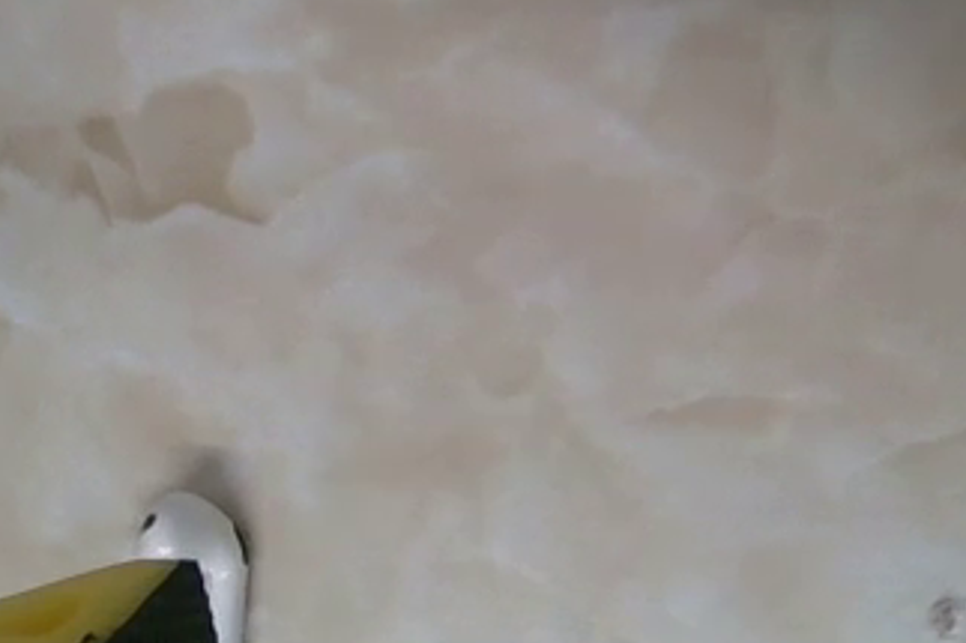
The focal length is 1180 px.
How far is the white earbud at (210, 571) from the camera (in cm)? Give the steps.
Actual size ~ 2.7 cm
Endpoints: (155, 503), (244, 612)
Size in the image = sqrt((244 - 155)**2 + (612 - 503)**2) = 141 px
Distance = focal length * actual size / size in the image = 1180 * 2.7 / 141 = 22.6 cm
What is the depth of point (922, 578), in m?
0.18
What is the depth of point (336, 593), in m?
0.21
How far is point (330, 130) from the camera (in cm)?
21.3
